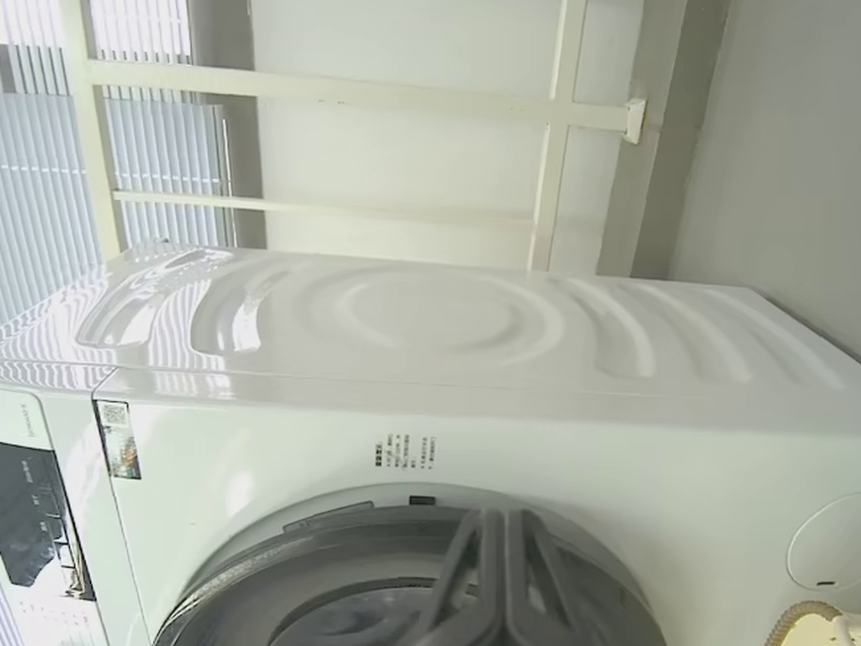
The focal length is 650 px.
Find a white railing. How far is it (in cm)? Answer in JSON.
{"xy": [556, 113], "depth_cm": 113.0}
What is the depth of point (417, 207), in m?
1.233
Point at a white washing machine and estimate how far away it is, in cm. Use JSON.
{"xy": [245, 420], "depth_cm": 47.1}
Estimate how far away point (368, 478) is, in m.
0.501
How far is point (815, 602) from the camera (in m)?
0.536
